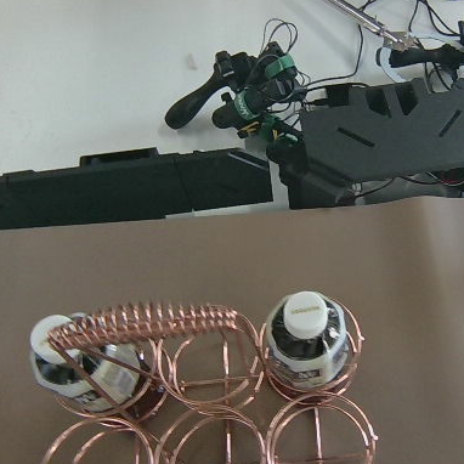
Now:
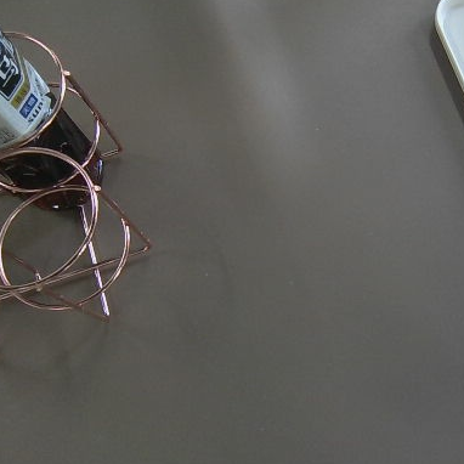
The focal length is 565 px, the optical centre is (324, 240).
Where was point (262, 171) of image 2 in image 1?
[458, 407]
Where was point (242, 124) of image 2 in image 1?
[446, 362]
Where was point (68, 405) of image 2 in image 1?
out of view
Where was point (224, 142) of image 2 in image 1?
[430, 375]
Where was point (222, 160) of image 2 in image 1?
[427, 390]
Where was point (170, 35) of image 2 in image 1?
[399, 274]
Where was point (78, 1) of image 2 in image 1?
[332, 230]
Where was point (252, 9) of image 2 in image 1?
out of view
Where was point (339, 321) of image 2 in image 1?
out of view
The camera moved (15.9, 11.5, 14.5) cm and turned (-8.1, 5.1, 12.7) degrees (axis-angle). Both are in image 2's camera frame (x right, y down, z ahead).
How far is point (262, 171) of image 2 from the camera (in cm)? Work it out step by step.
Same point in image 1: (458, 407)
Lens distortion: small
Without the rotation = (458, 407) rotated by (8.1, -5.1, -12.7) degrees = (426, 295)
Shift in x = 426 − 262 = 164 px
Pixels from centre = 426 − 324 = 102 px
Depth = (focal length × move right − pixels from centre × move ahead) / shift = (565 × 15.9 − 102 × 14.5) / 164 = (8983.5 − 1479) / 164 = 7504.5 / 164 = 45.8 cm
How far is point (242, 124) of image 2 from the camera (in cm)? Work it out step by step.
Same point in image 1: (446, 362)
Lens distortion: small
Without the rotation = (446, 362) rotated by (8.1, -5.1, -12.7) degrees = (407, 256)
Shift in x = 407 − 242 = 165 px
Pixels from centre = 407 − 324 = 83 px
Depth = (focal length × move right − pixels from centre × move ahead) / shift = (565 × 15.9 − 83 × 14.5) / 165 = (8983.5 − 1203.5) / 165 = 7780 / 165 = 47.2 cm
